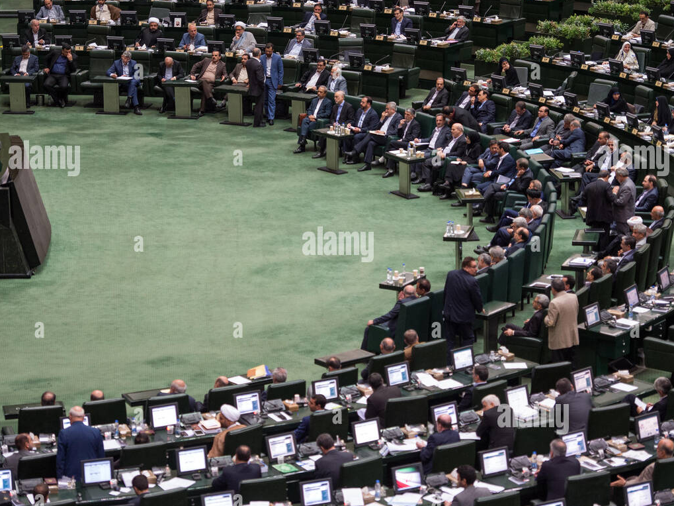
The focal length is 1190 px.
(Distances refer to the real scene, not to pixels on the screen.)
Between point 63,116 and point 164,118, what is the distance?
219cm

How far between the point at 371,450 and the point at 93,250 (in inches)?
321

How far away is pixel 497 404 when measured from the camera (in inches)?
481

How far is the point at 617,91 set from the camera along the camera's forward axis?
22825 mm

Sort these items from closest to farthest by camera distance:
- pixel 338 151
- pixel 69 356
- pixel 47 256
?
1. pixel 69 356
2. pixel 47 256
3. pixel 338 151

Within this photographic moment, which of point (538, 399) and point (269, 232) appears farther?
point (269, 232)

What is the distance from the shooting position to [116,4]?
29.1 m

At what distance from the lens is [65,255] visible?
18647mm

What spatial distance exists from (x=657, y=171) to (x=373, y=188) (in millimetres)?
5089

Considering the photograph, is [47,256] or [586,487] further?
[47,256]

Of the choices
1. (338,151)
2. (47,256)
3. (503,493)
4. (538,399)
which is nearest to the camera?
(503,493)

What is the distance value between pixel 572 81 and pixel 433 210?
551cm

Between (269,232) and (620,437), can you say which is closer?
(620,437)

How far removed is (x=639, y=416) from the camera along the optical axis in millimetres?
12163

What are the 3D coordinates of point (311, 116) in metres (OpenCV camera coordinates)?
(-0.50, -2.72, 23.89)

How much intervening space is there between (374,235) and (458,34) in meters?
9.28

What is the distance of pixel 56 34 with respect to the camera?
2825 centimetres

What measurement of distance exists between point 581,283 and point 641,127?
569cm

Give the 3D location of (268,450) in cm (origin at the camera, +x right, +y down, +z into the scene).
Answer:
(-68, 198, 1192)

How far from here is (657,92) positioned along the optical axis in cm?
2356

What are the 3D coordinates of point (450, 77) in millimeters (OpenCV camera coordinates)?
(2566, -3960, 26907)

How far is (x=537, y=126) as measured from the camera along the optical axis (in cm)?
2208

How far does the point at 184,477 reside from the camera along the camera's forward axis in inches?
460
